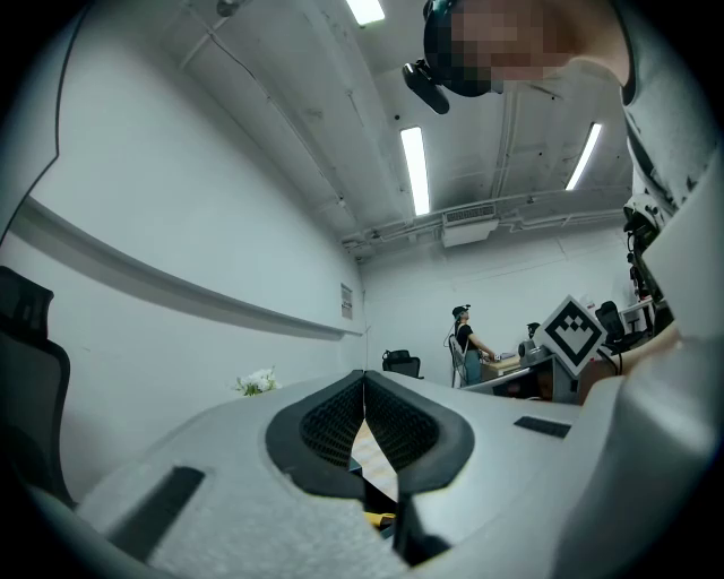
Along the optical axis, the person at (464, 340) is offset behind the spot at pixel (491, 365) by 1.5 ft.
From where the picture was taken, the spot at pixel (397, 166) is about 6.2 ft away.
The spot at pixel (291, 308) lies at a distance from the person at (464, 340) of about 7.3 ft.
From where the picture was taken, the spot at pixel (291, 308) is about 5.1 ft away.
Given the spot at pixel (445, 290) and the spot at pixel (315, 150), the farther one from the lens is the spot at pixel (445, 290).
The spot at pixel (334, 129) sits 4.9 ft from the camera.
